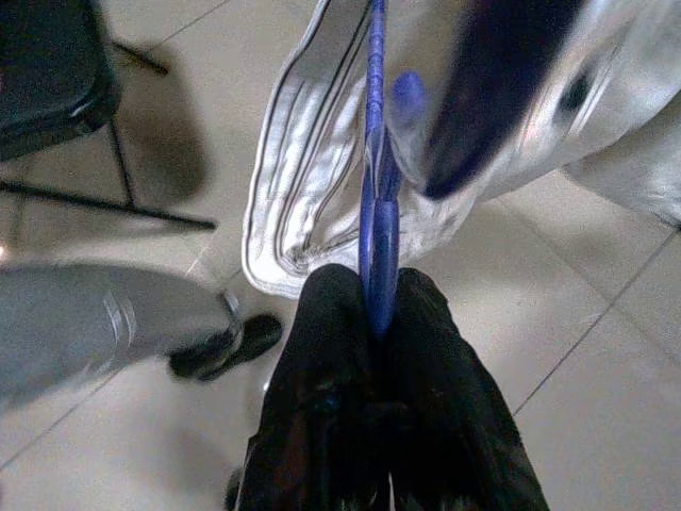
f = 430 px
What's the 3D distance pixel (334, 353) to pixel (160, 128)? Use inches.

39.3

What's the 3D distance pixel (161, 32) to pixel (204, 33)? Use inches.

4.1

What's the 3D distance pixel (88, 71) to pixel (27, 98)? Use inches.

3.4

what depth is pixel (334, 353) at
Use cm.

6.3

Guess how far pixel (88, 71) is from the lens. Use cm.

57.0

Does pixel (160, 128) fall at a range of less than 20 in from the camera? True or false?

false

